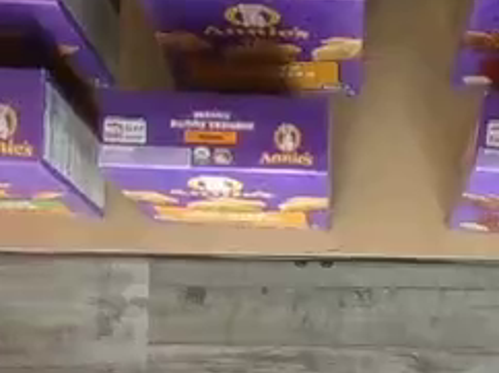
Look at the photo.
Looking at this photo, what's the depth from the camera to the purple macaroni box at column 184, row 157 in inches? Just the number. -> 28.9
